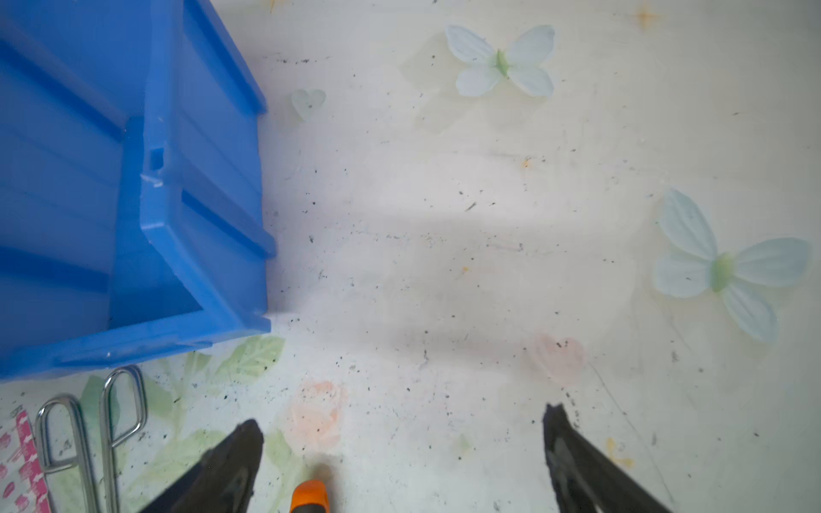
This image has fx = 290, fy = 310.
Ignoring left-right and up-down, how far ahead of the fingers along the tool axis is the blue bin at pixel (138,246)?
Approx. 16.3 centimetres
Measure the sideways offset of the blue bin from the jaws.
21.8 centimetres to the left
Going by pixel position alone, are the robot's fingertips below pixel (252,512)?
No
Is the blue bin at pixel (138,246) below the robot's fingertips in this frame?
No
